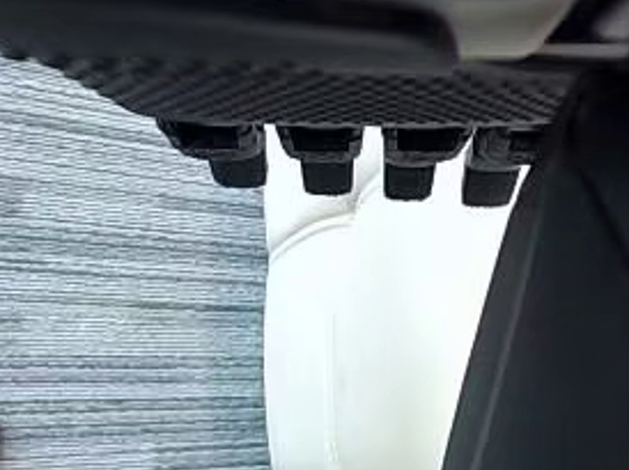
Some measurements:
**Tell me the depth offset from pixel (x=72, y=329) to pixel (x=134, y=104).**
Approx. -23.1 inches

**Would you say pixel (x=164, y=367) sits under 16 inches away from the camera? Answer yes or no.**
No

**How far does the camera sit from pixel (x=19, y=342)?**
Approx. 25.7 inches

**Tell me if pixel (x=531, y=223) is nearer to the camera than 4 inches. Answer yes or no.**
Yes

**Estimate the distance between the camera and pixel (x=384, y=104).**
Approx. 3.0 inches

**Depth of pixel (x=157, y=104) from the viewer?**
Approx. 3.3 inches

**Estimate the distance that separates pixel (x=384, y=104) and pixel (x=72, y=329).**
Approx. 25.6 inches

